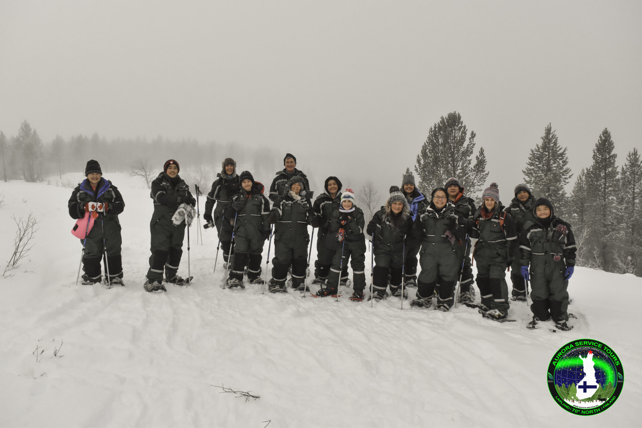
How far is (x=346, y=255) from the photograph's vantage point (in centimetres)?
653

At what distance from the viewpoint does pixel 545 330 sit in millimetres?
4910

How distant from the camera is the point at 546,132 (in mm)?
26766

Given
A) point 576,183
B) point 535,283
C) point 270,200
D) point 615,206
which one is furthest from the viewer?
point 576,183

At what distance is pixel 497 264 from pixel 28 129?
69506 mm

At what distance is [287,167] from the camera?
24.9 feet

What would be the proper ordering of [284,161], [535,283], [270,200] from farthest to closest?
[270,200] > [284,161] > [535,283]

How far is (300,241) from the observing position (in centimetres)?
649

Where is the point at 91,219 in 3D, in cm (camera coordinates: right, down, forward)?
(-438, 10, 559)

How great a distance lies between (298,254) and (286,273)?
52 centimetres

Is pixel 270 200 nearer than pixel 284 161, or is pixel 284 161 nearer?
pixel 284 161

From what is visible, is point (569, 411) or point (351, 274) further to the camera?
point (351, 274)

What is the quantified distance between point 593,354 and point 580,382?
45cm

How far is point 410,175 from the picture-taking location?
7.07 metres

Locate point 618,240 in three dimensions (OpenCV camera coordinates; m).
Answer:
(27.66, 2.45, 27.17)

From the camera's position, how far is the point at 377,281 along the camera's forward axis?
20.9 feet

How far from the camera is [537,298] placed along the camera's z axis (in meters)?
5.18

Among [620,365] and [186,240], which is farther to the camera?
[186,240]

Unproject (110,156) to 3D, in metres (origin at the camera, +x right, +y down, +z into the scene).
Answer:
(-53.22, -14.44, 73.75)

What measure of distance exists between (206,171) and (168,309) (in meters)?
68.6

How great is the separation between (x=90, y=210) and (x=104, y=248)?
784 millimetres

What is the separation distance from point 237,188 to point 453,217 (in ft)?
16.8

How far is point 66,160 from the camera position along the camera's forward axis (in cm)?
6581
